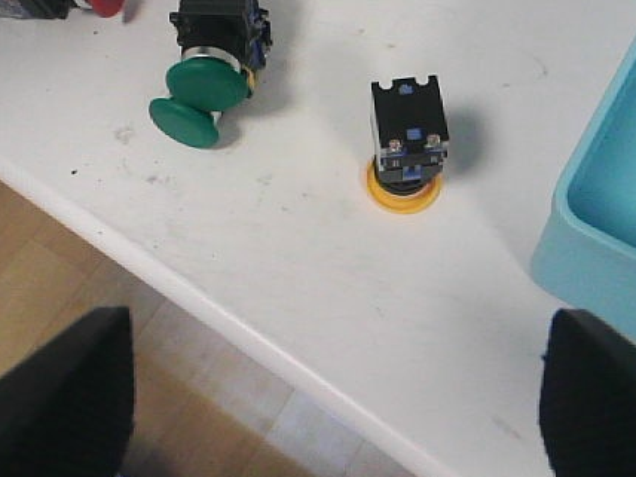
<question>60 cm: is the surface at (458, 464) farther than that from the camera?</question>
<answer>No.</answer>
<question>Depth ordering question: the surface at (15, 294) in front of the surface at (296, 284) relative to the camera?</question>
<answer>No.</answer>
<question>Am I right that the surface at (393, 94) is closer to the camera than the surface at (446, 83), or not?</question>
<answer>Yes.</answer>
<question>How far back from the lens is the surface at (532, 130)? I need it in centimetres. Reply in plain English.</question>
<answer>The surface at (532, 130) sits about 37.9 cm away.</answer>
<question>Give me the depth of the surface at (596, 363). I need it in centimetres. Reply in plain English.</question>
<answer>It's 9.7 cm away.</answer>
